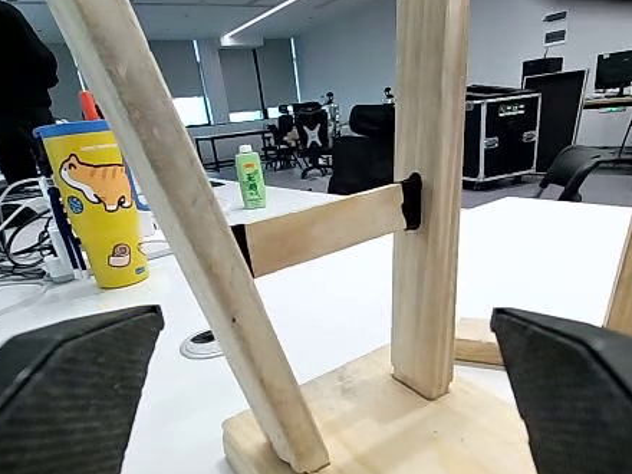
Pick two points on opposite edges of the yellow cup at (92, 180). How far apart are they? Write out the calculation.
Physical size ≈ 21.0 cm
Opposite edges: (70, 122), (133, 284)
Apparent size = sqrt((133 - 70)^2 + (284 - 122)^2) = 174 px
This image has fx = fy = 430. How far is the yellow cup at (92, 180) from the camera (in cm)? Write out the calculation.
Depth = focal length * physical size / apparent size = 430 * 21.0 / 174 = 51.9 cm
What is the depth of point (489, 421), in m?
0.228
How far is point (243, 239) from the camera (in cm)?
18.6
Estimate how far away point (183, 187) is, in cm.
15.6
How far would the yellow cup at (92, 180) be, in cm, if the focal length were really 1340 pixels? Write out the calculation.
Depth = focal length * physical size / apparent size = 1340 * 21.0 / 174 = 161.7 cm
